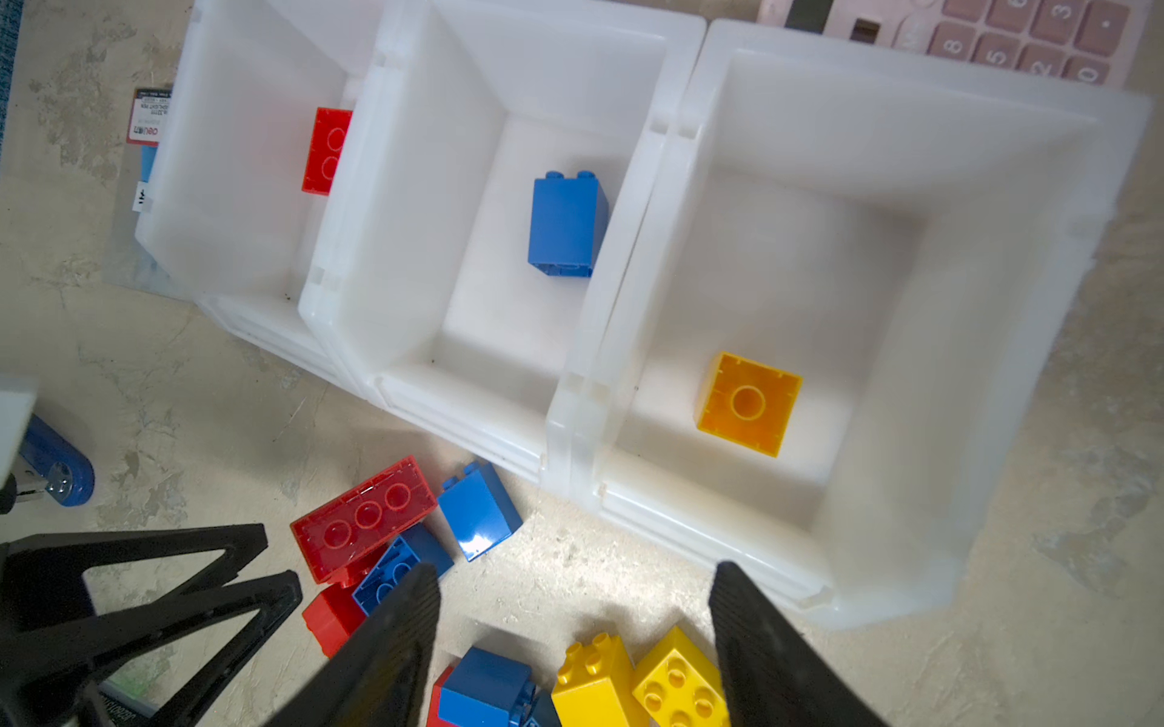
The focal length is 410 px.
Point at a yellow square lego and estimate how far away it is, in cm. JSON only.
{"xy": [749, 392], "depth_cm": 16.5}
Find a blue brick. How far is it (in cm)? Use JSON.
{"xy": [479, 508], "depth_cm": 22.5}
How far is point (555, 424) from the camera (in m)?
0.147
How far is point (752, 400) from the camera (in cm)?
16.5
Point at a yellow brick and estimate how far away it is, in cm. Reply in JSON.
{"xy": [592, 690], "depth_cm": 19.0}
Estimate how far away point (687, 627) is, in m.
0.210
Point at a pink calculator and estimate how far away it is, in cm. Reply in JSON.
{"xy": [1032, 34], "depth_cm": 16.4}
